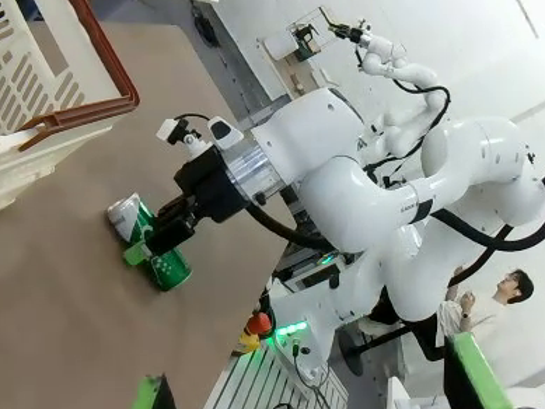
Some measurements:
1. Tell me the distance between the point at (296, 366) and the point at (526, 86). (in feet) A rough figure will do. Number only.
13
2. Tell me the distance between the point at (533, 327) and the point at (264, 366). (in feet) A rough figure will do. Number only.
10
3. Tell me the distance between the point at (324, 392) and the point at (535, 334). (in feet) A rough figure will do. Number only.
9
